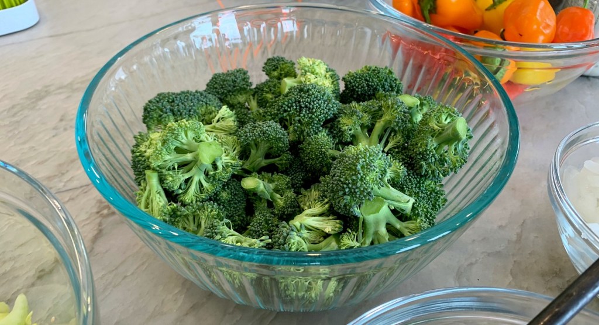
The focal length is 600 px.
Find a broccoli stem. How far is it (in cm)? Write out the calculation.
Pixel: (395, 198)
Edge pixels: (375, 189), (412, 207)
Apparent size = √((412 - 375)² + (207 - 189)²) = 41 px
Real size ≈ 2.2 cm
Depth = focal length × real size / apparent size = 600 × 2.2 / 41 = 32.2 cm
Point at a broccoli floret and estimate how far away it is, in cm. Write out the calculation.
Pixel: (193, 159)
Edge pixels: (148, 147), (236, 170)
Apparent size = √((236 - 148)² + (170 - 147)²) = 91 px
Real size ≈ 5.2 cm
Depth = focal length × real size / apparent size = 600 × 5.2 / 91 = 34.3 cm
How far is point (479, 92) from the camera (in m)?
0.397
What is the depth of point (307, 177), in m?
0.374
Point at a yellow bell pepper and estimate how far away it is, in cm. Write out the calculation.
Pixel: (533, 73)
Edge pixels: (512, 75), (558, 70)
Apparent size = √((558 - 512)² + (75 - 70)²) = 46 px
Real size ≈ 3.7 cm
Depth = focal length × real size / apparent size = 600 × 3.7 / 46 = 48.3 cm
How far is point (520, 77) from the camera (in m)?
0.465
